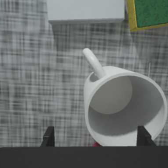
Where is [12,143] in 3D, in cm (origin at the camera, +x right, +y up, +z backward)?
(-12.7, -10.6, -26.5)

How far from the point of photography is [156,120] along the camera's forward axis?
165 millimetres

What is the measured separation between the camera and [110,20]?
0.214m

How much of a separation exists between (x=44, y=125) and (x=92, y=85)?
14.6cm

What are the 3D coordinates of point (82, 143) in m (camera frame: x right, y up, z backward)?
(-0.003, -0.109, -0.268)

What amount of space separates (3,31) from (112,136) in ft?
0.729

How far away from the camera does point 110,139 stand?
172 mm

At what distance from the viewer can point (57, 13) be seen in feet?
0.674

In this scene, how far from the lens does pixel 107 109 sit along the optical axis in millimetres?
253

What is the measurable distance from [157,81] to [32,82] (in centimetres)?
21.1

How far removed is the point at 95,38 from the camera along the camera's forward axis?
235mm

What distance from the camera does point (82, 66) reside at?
9.56 inches

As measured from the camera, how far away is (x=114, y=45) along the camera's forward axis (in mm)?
237

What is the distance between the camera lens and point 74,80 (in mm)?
247

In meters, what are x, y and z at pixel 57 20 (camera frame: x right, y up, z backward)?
(-0.038, 0.090, -0.207)
